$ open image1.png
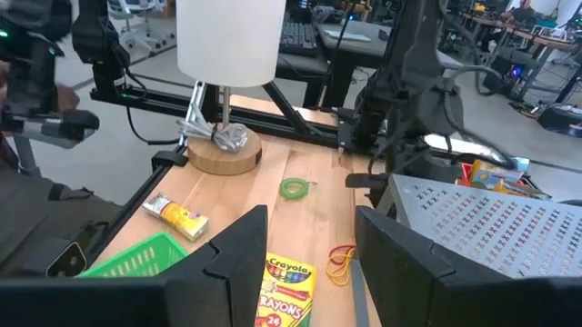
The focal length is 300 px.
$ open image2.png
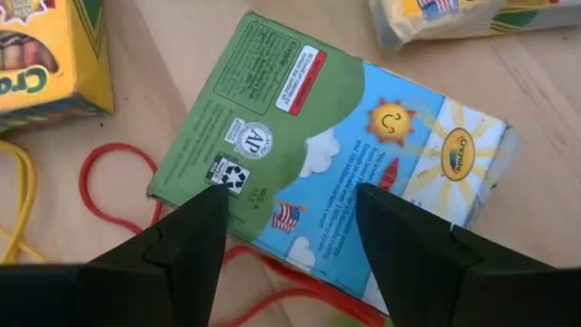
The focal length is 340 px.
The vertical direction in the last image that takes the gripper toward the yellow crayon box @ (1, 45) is up.
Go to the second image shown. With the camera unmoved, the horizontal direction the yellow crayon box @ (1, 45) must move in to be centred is right.
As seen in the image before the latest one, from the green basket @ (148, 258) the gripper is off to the right.
